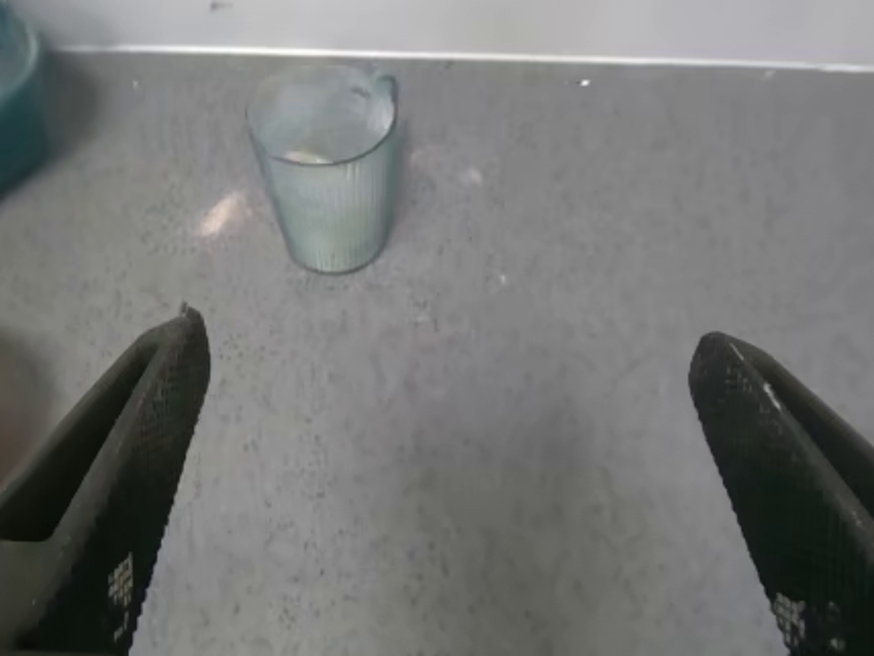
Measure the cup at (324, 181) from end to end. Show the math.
Actual size ≈ 12.3 cm
Edges: (321, 66), (328, 272)
Apparent size = √((328 − 321)² + (272 − 66)²) = 206 px
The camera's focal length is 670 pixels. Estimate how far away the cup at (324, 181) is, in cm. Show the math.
Depth = focal length × actual size ÷ apparent size = 670 × 12.3 ÷ 206 = 40.0 cm
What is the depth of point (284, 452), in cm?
38.7
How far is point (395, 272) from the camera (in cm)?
44.7
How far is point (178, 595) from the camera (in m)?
0.349
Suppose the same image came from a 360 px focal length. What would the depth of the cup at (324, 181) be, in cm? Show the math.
Depth = focal length × actual size ÷ apparent size = 360 × 12.3 ÷ 206 = 21.5 cm
